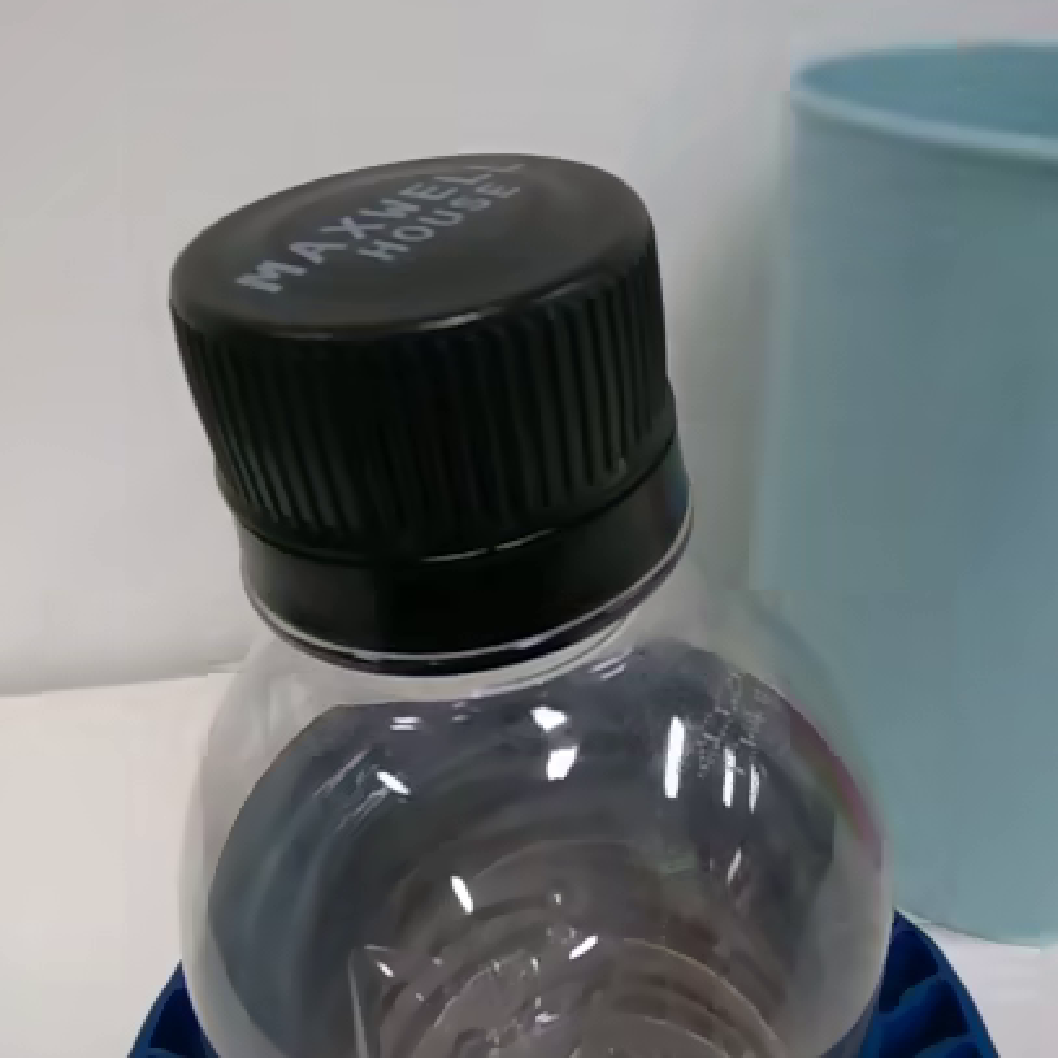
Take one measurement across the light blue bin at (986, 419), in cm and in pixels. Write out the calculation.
Real span ≈ 27.0 cm
Edges: (980, 48), (980, 931)
Apparent span = 931 − 48 = 883 px
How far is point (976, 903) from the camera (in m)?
0.303
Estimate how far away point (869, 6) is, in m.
0.320
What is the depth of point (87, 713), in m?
0.401
